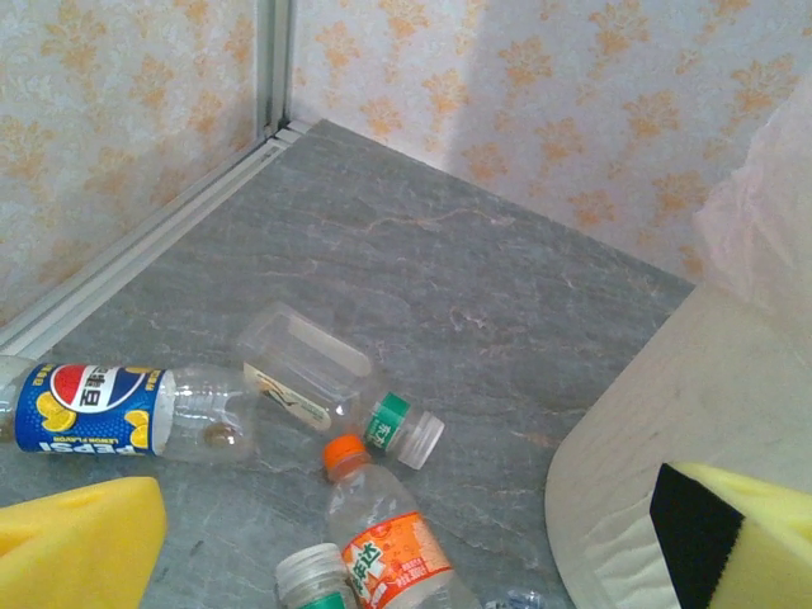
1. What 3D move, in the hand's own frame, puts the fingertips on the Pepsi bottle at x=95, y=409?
Left 19.0 centimeters, down 11.7 centimeters and forward 17.4 centimeters.
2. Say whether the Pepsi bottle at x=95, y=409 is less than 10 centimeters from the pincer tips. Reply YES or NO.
NO.
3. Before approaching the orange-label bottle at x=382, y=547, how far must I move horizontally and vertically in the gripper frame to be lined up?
Left 1.3 centimeters and down 18.5 centimeters.
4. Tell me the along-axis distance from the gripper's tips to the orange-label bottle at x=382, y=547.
13.3 centimeters.
